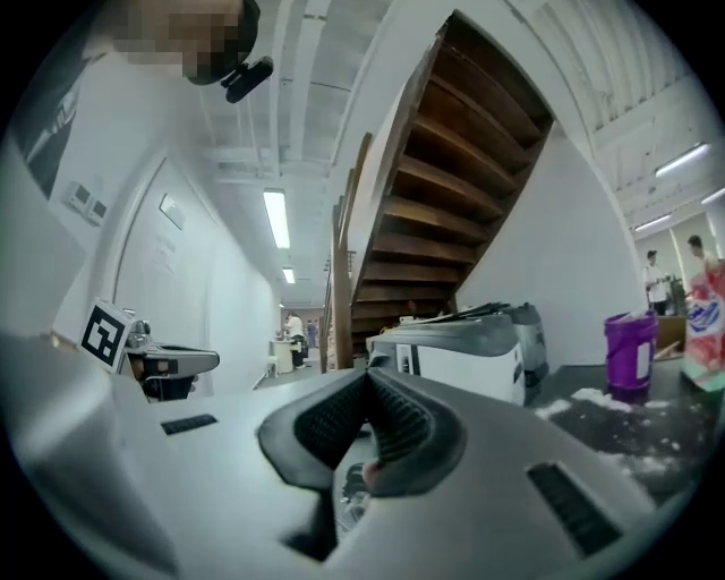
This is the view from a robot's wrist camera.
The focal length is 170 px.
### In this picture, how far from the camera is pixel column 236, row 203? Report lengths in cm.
Its depth is about 175.8cm.

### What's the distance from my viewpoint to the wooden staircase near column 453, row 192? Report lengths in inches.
40.0in, roughly.

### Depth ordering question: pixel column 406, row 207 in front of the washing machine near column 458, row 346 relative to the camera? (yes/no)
no

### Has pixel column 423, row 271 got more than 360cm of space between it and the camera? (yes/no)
no

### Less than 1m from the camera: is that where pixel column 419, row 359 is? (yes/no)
yes

